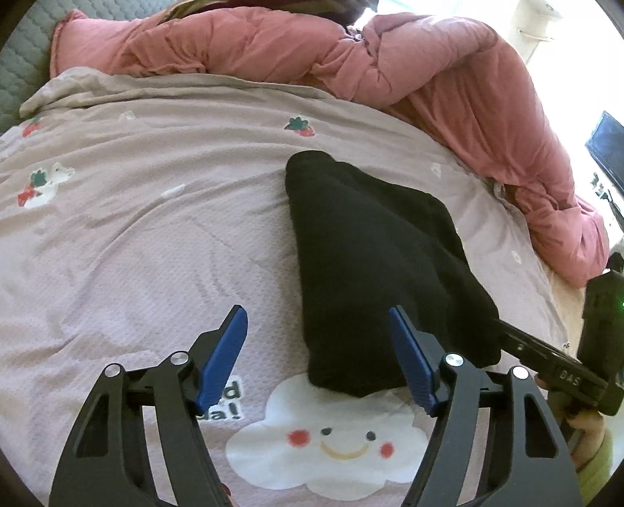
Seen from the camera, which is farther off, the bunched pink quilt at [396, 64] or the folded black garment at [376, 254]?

bunched pink quilt

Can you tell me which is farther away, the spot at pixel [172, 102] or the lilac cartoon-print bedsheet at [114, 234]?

spot at pixel [172, 102]

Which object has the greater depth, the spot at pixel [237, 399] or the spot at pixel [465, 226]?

spot at pixel [465, 226]

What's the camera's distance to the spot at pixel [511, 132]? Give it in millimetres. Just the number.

353

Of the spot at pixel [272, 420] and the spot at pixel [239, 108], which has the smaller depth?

spot at pixel [272, 420]

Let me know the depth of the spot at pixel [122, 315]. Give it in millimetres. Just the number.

145

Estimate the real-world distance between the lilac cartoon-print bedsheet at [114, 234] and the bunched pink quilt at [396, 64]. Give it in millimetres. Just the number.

544

